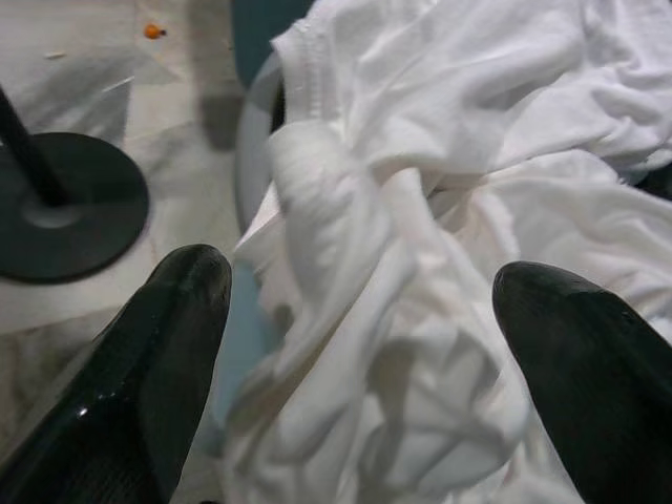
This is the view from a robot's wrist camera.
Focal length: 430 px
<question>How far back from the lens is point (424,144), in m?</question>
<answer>Its depth is about 0.170 m.</answer>
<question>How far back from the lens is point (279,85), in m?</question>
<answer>Its depth is about 0.231 m.</answer>
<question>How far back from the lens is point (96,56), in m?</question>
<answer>Its depth is about 0.929 m.</answer>
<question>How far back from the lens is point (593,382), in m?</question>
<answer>Its depth is about 0.068 m.</answer>
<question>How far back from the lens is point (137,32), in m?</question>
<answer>Its depth is about 0.981 m.</answer>
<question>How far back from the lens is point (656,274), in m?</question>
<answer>Its depth is about 0.155 m.</answer>
